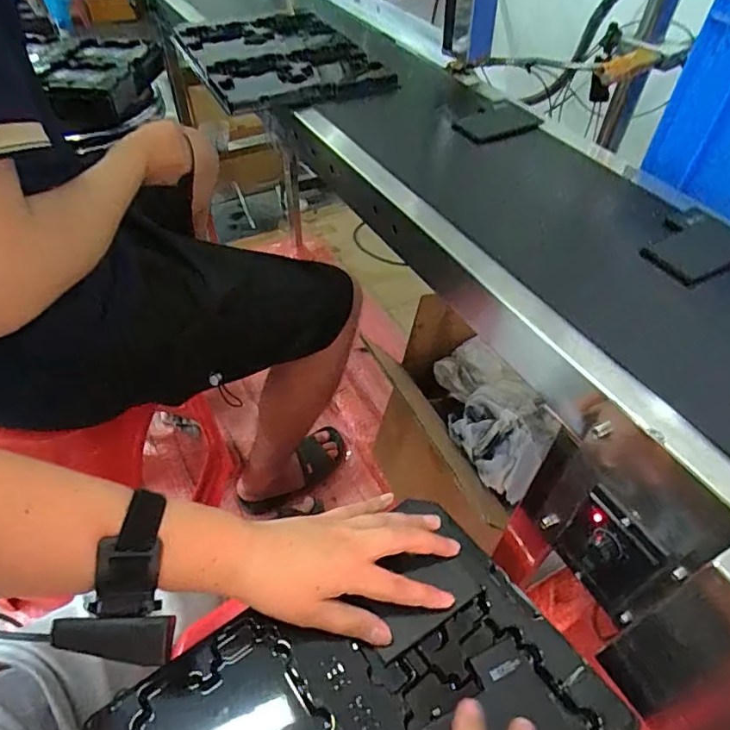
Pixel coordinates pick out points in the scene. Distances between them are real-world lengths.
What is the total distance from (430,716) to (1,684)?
31.4 cm

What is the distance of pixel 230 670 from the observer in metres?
0.364

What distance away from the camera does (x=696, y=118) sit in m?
0.630

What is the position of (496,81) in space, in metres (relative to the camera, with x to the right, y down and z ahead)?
(0.247, -0.532, 1.036)

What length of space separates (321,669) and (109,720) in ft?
0.456

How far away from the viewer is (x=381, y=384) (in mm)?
1301

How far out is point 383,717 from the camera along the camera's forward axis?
34.3 centimetres

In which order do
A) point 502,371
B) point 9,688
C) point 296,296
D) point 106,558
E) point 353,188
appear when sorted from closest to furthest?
point 106,558
point 9,688
point 353,188
point 296,296
point 502,371

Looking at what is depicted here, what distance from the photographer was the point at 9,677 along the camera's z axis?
0.393 meters

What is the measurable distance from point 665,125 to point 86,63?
2.781ft

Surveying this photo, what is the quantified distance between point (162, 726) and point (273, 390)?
629 millimetres

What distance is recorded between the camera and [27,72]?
1.617 ft

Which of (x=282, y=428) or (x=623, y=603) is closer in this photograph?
(x=623, y=603)

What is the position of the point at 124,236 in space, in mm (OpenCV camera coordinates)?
(-284, -152, 633)

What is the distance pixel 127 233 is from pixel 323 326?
289mm

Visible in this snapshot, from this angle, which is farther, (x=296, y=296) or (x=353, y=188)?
(x=296, y=296)

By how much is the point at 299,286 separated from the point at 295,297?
0.072 feet

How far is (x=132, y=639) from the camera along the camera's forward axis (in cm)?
32.4

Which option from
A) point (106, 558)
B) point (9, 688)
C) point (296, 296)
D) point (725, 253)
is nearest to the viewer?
point (106, 558)

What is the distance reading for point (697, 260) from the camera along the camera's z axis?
439mm

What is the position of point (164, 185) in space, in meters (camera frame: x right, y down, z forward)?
(-0.251, -0.224, 0.674)

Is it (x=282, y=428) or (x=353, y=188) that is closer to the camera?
(x=353, y=188)

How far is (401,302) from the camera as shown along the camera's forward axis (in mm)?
1633
